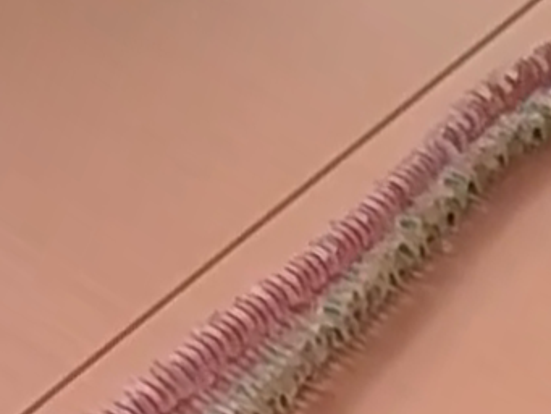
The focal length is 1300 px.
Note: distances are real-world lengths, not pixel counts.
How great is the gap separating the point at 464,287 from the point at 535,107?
0.085 m

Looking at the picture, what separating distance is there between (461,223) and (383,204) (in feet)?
0.096

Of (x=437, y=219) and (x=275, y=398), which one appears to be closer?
(x=275, y=398)

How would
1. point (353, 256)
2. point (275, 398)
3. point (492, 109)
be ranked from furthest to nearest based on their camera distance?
point (492, 109), point (353, 256), point (275, 398)

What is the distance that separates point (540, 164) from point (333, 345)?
12.2 centimetres

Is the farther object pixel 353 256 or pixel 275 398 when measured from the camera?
pixel 353 256

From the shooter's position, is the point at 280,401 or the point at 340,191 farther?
the point at 340,191

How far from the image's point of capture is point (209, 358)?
0.404 metres

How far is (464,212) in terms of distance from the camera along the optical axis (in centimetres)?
46.3

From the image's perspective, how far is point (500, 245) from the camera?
45.4 centimetres

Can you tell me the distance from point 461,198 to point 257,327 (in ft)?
0.302

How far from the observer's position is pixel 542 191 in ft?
1.553

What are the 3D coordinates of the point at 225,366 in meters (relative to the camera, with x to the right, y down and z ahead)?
(-0.016, 0.050, 0.407)

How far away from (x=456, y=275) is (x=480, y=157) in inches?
1.88

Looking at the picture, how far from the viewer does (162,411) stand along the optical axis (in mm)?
394

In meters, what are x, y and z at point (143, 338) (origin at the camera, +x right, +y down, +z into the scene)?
(-0.044, 0.044, 0.427)

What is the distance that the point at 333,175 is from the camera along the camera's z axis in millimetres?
486

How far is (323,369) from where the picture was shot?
40.7 cm

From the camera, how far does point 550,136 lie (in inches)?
19.11

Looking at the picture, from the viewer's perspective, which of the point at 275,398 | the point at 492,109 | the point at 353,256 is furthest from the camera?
the point at 492,109

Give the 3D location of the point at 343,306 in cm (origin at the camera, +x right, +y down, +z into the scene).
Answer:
(2.2, 3.2, 41.4)

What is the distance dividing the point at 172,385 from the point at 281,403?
34mm

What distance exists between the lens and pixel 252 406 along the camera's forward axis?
0.388 m
